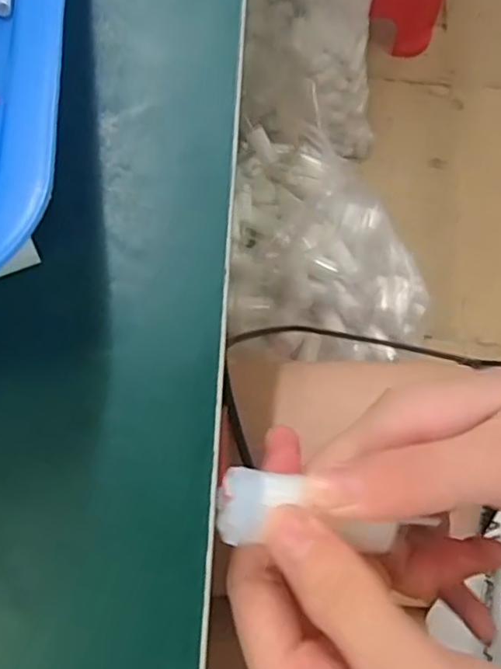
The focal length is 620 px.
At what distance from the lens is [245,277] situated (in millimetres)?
590

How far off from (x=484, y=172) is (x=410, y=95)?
0.192 meters

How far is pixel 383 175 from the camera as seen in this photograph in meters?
1.047

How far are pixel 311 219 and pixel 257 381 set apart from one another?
335 millimetres

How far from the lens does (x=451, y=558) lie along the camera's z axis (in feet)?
0.629

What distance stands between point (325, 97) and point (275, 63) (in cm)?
9.6

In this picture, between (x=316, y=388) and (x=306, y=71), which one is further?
(x=306, y=71)

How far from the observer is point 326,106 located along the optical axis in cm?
94.7

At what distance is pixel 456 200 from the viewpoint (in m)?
1.055

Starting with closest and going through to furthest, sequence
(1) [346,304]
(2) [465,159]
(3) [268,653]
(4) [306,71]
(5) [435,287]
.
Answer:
(3) [268,653]
(1) [346,304]
(4) [306,71]
(5) [435,287]
(2) [465,159]

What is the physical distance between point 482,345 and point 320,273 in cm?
47.5

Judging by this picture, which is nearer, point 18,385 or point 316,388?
point 18,385

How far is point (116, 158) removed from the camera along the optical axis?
0.664ft

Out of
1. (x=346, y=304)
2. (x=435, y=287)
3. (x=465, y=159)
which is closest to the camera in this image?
(x=346, y=304)

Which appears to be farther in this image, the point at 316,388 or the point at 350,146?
the point at 350,146

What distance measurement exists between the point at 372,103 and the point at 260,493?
107.4 centimetres

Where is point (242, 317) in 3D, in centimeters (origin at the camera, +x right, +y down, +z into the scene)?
(-0.8, -1.6, 59.4)

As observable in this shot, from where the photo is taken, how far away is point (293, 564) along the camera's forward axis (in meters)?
0.160

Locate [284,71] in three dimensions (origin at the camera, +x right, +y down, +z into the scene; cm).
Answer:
(4.8, -37.2, 88.9)

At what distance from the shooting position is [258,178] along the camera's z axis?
2.078 ft

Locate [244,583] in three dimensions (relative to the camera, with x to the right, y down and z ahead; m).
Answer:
(-0.002, 0.073, 0.179)

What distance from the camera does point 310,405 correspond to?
334 mm

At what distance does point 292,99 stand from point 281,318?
45.0cm
